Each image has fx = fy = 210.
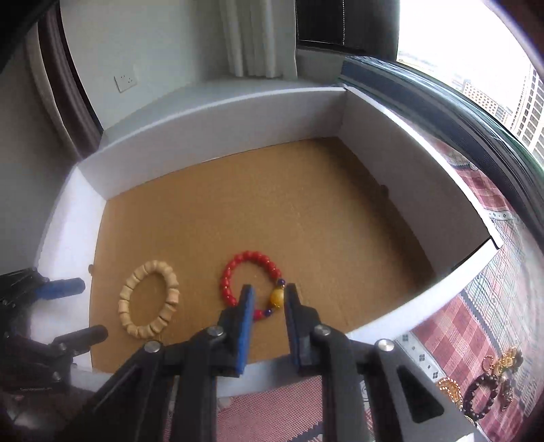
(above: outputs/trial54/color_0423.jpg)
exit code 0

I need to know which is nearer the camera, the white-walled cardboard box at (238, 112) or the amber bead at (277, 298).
amber bead
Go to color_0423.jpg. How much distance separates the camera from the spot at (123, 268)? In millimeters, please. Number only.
218
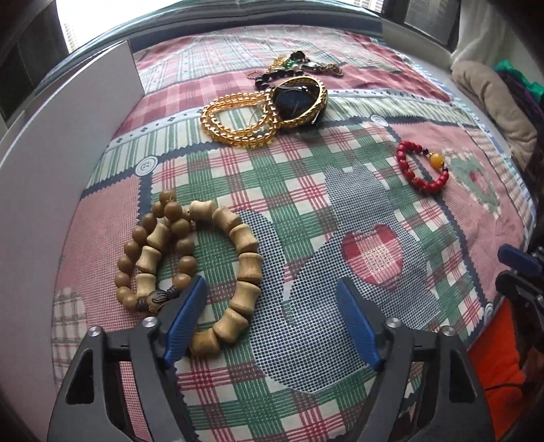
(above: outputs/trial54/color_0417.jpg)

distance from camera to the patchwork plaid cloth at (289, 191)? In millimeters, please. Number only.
144
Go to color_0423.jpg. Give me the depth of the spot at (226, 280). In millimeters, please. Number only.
199
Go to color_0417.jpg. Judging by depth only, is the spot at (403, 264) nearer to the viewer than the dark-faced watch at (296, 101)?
Yes
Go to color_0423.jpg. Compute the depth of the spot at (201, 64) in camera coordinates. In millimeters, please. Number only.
628
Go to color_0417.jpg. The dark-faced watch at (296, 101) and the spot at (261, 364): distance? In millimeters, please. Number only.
192
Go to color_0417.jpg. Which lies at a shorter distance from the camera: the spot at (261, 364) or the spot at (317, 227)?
spot at (261, 364)
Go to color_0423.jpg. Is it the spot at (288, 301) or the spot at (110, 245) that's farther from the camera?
spot at (110, 245)
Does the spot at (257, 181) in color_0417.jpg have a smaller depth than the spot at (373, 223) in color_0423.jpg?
Yes
